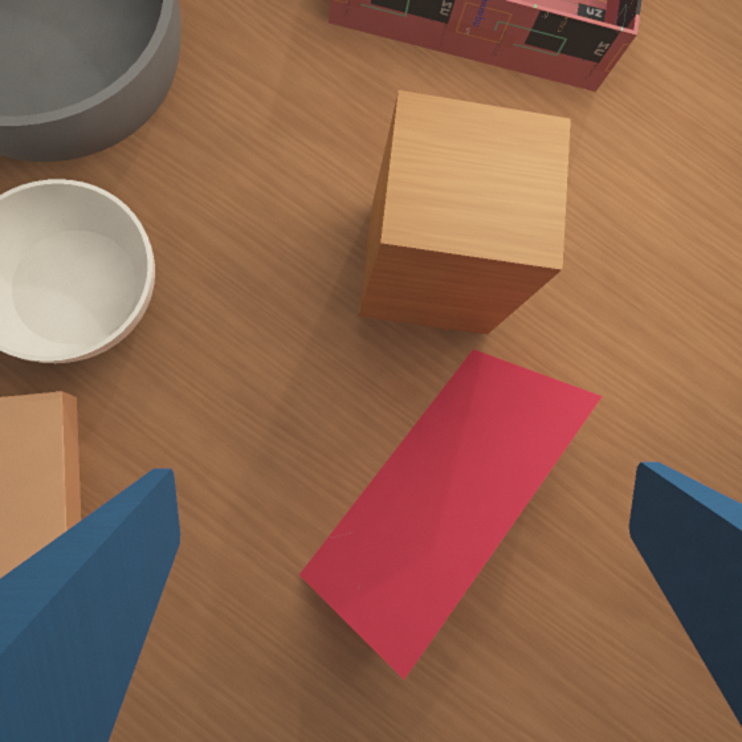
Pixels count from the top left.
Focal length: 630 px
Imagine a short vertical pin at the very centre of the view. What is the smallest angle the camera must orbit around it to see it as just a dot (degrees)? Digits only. 12
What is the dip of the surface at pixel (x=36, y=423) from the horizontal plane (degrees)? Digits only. 0
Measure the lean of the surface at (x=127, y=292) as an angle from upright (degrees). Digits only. 89
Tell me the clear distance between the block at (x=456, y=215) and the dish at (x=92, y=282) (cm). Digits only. 8.5
